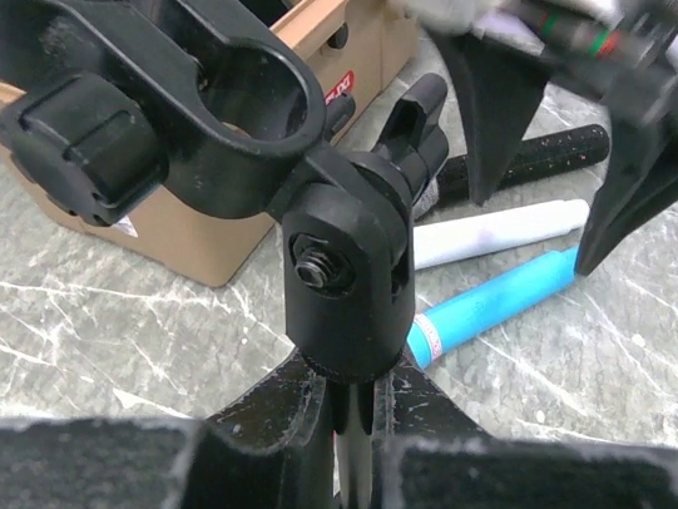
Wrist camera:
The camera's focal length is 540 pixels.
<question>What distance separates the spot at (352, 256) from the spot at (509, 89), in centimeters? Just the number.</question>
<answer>23.3</answer>
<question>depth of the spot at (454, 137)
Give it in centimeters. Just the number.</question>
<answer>56.2</answer>
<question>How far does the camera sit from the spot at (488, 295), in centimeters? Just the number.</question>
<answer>40.0</answer>
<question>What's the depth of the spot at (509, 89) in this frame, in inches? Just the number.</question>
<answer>10.8</answer>
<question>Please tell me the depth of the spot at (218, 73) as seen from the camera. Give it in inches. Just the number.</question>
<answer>3.2</answer>
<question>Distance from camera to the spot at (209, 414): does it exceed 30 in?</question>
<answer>no</answer>
